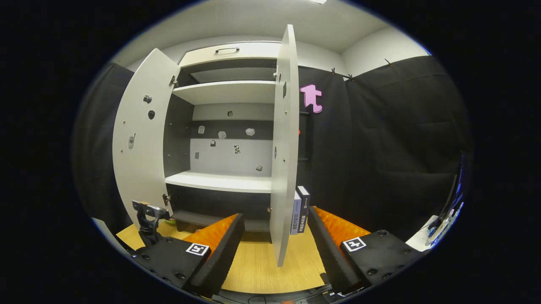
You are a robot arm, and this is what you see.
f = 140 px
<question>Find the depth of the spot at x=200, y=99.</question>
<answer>Roughly 61.6 centimeters.</answer>
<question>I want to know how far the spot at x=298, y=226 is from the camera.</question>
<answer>Roughly 64.0 centimeters.</answer>
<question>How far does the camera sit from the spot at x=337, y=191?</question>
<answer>Roughly 102.5 centimeters.</answer>
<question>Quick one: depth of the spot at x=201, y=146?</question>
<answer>Roughly 75.7 centimeters.</answer>
